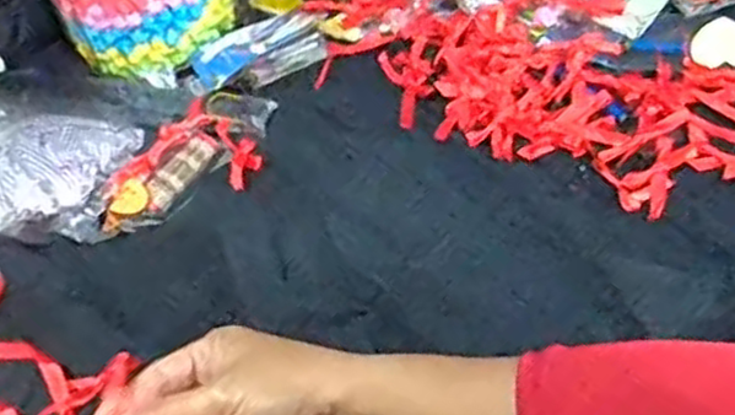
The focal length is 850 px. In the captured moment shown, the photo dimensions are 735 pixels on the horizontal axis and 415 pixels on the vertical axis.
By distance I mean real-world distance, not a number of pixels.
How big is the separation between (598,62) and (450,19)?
124mm

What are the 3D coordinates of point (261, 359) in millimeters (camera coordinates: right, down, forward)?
(-53, 78, 450)

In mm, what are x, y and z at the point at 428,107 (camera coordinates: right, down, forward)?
(45, -73, 619)

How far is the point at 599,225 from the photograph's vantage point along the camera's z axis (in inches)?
21.05

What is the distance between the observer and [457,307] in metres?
0.510

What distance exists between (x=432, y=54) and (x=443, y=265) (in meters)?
0.195

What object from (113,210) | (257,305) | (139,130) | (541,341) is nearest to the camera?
(541,341)

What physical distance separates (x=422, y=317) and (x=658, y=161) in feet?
0.625

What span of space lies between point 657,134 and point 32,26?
0.503 m

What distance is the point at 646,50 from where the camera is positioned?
0.616m

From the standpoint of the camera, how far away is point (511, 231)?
0.534 meters

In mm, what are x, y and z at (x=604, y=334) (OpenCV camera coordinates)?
(138, 74, 484)

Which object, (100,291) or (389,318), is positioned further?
(100,291)

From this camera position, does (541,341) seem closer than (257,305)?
Yes

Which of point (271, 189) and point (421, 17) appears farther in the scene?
point (421, 17)

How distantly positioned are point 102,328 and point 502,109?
11.80 inches

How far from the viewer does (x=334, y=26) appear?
703 millimetres

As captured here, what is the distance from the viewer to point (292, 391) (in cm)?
43.3

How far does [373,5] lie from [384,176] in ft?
0.577

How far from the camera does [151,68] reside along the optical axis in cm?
68.3

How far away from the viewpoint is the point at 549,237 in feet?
1.742

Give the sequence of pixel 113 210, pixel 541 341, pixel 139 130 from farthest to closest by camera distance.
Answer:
pixel 139 130
pixel 113 210
pixel 541 341

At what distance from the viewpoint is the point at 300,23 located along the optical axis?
2.214 ft
